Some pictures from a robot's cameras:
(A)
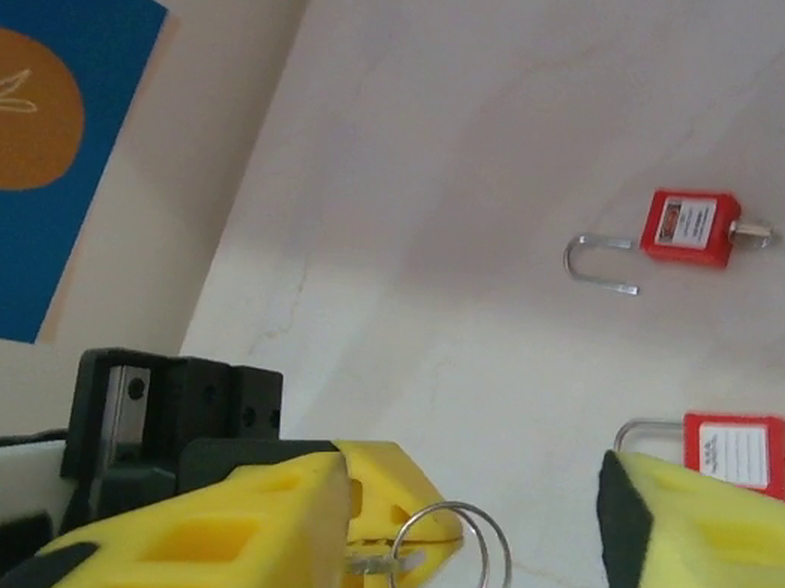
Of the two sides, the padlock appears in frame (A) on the right.
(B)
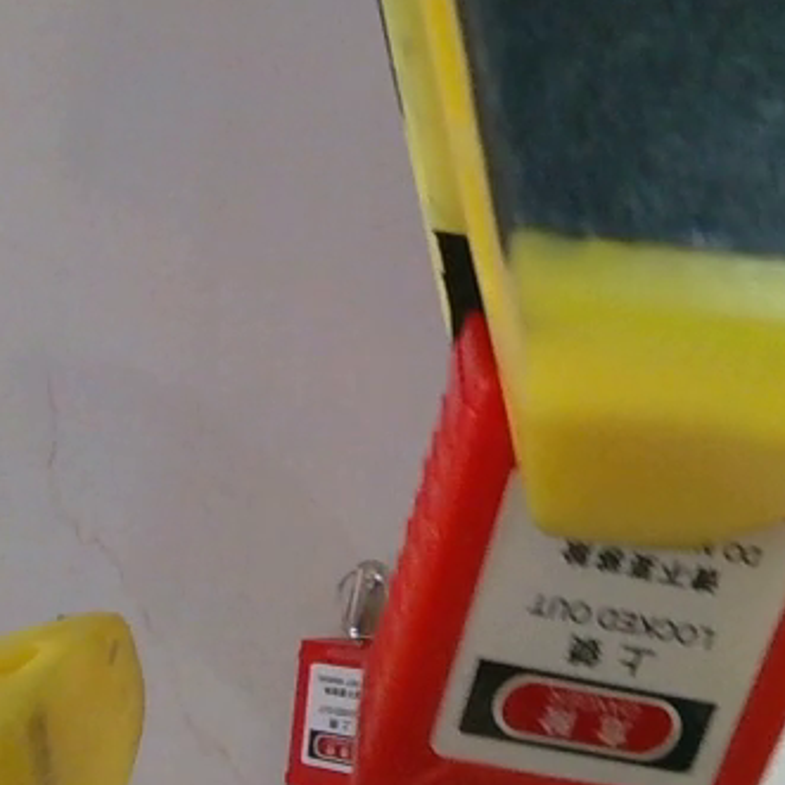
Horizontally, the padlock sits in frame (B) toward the right.
